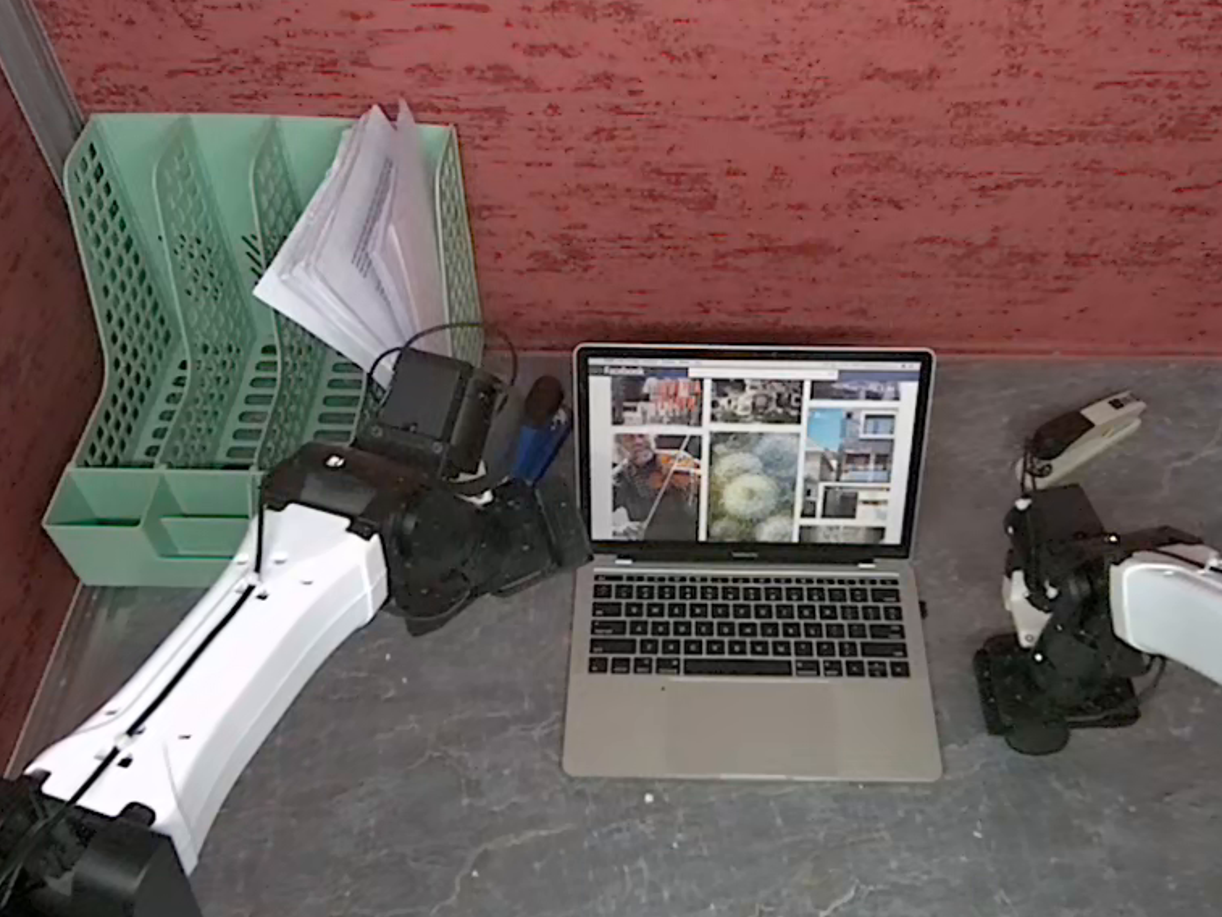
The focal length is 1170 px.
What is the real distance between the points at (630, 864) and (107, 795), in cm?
51.3
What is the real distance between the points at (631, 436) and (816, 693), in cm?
26.7
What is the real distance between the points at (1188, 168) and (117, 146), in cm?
98.1
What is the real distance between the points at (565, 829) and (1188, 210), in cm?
81.6
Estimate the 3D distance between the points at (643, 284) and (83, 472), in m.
0.551
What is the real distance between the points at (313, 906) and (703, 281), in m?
0.678
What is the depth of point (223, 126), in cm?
104.9
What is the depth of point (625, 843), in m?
0.905
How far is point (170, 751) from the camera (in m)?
0.467
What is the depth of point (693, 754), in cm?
94.9
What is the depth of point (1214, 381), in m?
1.230
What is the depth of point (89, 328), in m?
1.066
